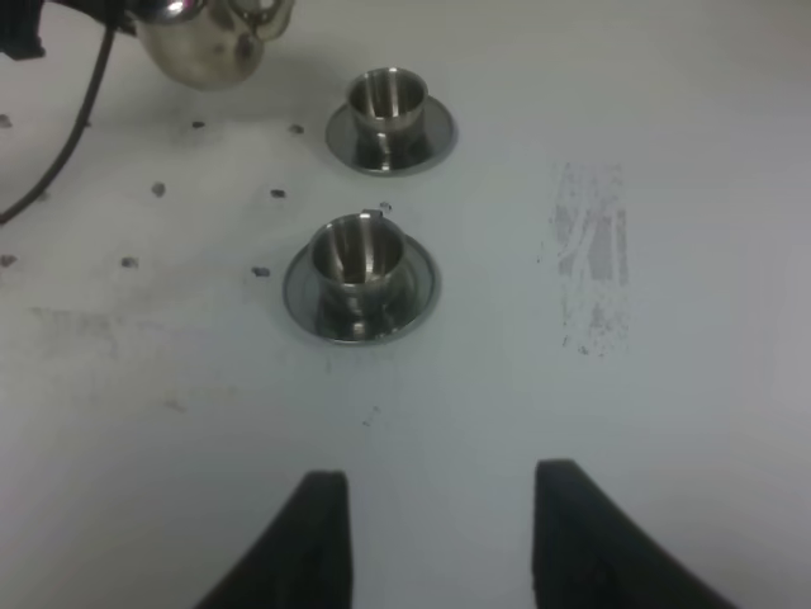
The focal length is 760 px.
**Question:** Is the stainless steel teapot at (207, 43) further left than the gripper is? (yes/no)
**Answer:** Yes

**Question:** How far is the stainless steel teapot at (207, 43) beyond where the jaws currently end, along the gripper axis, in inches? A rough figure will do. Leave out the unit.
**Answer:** 14

